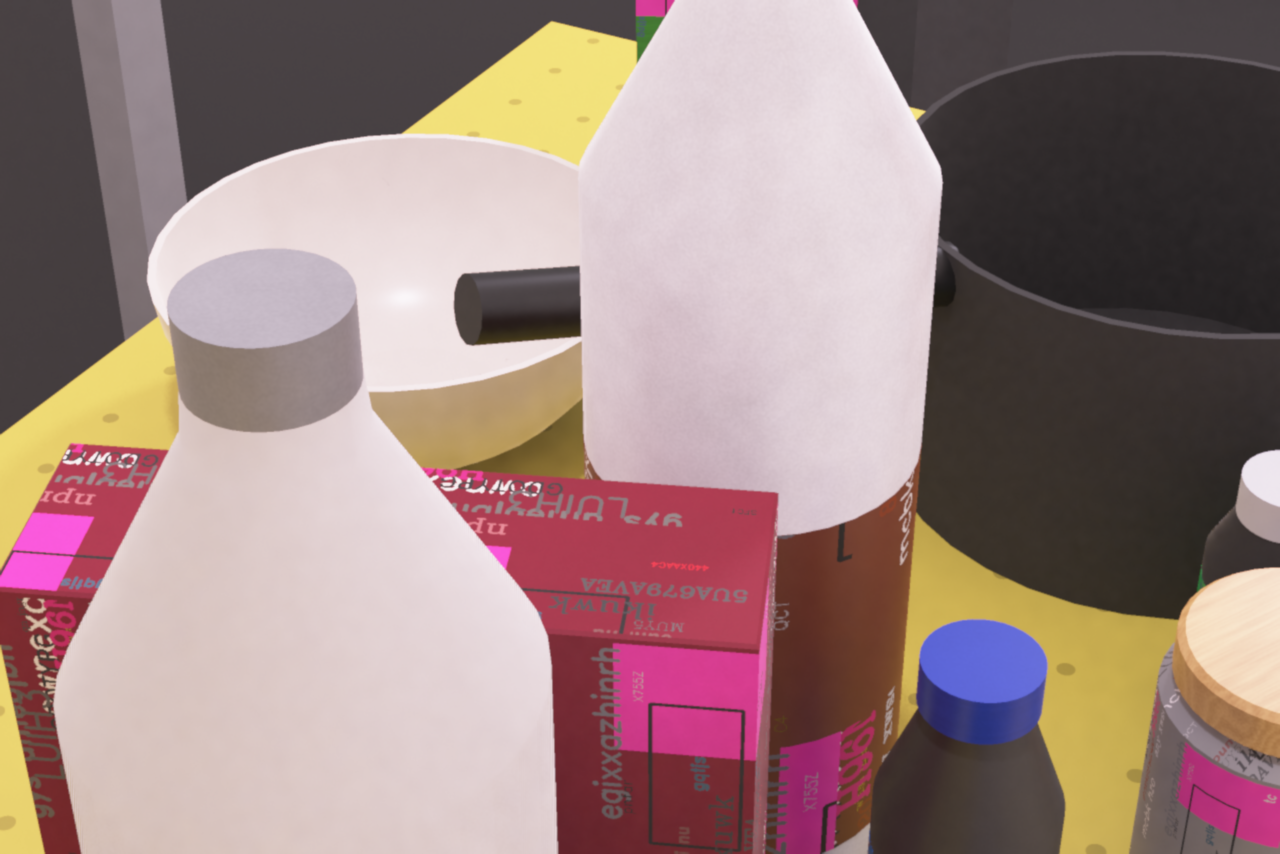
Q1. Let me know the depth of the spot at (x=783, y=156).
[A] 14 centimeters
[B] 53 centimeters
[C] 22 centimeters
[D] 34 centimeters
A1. B

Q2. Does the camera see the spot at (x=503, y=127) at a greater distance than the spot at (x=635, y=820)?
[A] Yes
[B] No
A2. A

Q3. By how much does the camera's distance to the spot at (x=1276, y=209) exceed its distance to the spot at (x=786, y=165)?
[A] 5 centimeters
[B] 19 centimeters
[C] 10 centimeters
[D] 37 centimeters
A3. D

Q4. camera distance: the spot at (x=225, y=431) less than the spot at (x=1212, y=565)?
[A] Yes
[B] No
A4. A

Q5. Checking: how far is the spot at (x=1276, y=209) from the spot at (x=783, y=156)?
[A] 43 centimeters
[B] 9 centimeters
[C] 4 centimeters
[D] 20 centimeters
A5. A

